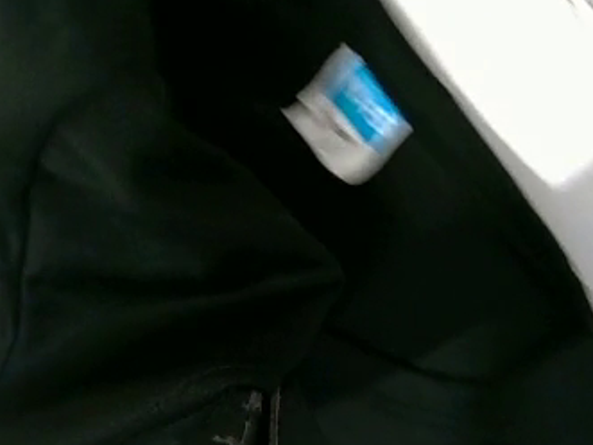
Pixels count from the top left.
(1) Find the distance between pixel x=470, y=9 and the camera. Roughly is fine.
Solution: about 17cm
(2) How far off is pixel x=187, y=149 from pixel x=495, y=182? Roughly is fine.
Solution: about 8cm
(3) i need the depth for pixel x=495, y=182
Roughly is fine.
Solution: about 17cm
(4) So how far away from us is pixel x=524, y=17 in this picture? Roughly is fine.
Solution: about 17cm
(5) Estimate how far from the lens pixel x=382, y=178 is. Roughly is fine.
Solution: about 18cm
